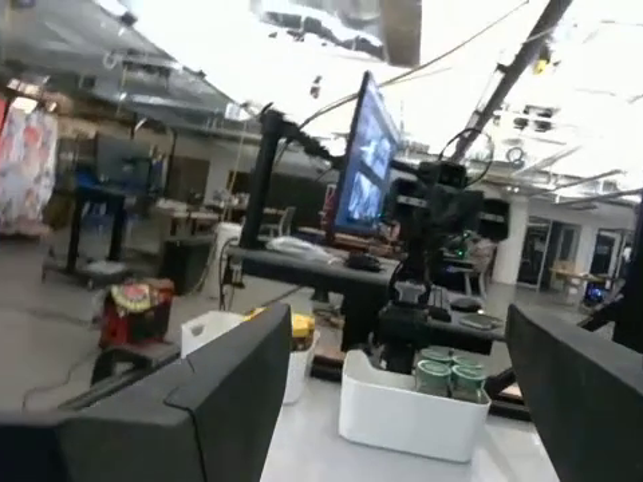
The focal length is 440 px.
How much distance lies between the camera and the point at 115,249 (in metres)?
5.23

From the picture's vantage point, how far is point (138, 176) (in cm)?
501.6

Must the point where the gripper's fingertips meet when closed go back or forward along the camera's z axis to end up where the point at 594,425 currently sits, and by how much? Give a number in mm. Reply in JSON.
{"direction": "back", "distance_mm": 39}

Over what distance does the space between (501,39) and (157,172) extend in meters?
3.99

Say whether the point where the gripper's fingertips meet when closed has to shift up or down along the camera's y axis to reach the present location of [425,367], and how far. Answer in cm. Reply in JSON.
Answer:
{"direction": "down", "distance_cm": 14.7}

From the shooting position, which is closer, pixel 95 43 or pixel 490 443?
pixel 490 443

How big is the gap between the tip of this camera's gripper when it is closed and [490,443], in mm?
604

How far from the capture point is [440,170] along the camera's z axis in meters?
0.64

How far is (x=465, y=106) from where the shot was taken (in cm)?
459.4

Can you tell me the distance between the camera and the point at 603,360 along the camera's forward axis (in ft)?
0.23

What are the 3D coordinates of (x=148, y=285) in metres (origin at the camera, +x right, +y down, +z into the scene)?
(-1.247, 0.327, 3.265)

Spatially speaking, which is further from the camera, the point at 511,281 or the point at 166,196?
the point at 166,196

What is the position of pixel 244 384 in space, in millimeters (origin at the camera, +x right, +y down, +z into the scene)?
(-13, 25, 77)

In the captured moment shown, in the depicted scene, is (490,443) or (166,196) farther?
(166,196)

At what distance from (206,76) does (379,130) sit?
4.65 m

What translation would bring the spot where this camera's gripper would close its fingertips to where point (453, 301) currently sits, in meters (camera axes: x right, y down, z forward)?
(0.386, 0.167, 1.191)

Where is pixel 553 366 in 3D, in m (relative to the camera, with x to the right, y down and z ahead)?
(0.045, 0.024, 0.080)

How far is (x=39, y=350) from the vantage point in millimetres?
2807

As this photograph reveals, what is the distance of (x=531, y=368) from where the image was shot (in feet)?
0.29

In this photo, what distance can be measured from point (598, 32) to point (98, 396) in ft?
15.42

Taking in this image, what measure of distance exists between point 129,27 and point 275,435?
541.5cm

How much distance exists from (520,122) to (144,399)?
18.349 ft

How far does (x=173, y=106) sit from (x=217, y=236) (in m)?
1.72

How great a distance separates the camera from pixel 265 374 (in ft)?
0.29

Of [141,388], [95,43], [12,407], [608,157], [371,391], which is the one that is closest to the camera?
[141,388]

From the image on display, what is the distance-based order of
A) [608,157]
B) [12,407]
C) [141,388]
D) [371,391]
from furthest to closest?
1. [608,157]
2. [12,407]
3. [371,391]
4. [141,388]

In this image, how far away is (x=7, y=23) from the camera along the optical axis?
17.285 feet
